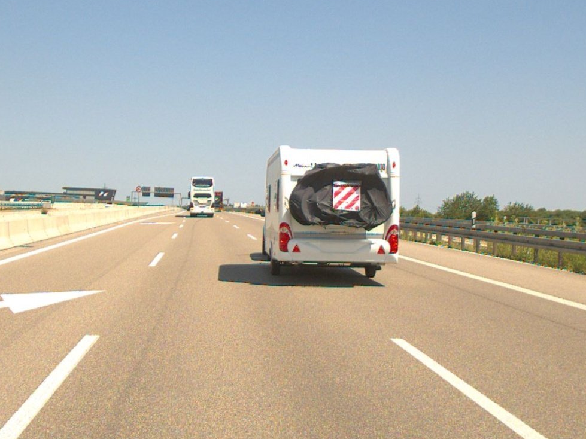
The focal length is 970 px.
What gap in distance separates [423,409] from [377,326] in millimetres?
4825

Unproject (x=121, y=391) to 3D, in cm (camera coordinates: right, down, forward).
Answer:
(-138, 132, 775)

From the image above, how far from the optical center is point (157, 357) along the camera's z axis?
31.0 ft

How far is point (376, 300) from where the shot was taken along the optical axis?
15.6 meters

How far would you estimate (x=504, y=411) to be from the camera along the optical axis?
7.40 metres

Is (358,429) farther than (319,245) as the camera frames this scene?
No

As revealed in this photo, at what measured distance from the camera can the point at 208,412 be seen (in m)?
7.10

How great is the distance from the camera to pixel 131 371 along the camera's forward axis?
28.7 ft

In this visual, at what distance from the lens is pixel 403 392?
8.01m

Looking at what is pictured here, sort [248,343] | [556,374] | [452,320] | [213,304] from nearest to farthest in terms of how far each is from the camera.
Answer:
[556,374], [248,343], [452,320], [213,304]

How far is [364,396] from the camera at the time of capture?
305 inches

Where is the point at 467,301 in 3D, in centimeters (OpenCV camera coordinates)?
(278, 125, 1567)

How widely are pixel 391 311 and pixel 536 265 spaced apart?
509 inches

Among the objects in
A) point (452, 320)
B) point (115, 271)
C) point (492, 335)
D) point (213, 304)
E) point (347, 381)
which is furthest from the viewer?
point (115, 271)

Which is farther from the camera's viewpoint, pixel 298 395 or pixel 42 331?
pixel 42 331

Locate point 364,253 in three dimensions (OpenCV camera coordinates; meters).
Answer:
(1.25, 0.57, 16.98)

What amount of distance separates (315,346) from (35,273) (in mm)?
11050

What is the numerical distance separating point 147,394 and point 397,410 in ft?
6.41

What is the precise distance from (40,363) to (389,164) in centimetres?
890

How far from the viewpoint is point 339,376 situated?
8613 millimetres

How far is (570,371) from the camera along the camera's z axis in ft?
30.3

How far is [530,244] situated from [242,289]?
46.8 ft
